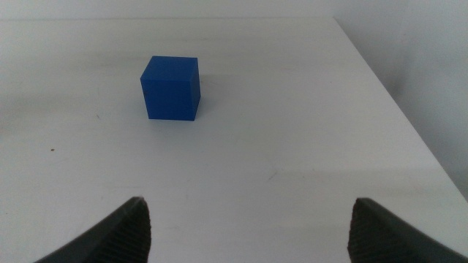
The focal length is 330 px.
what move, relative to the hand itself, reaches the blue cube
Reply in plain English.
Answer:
That's 2.8 inches left, 0.3 inches up and 9.1 inches forward.
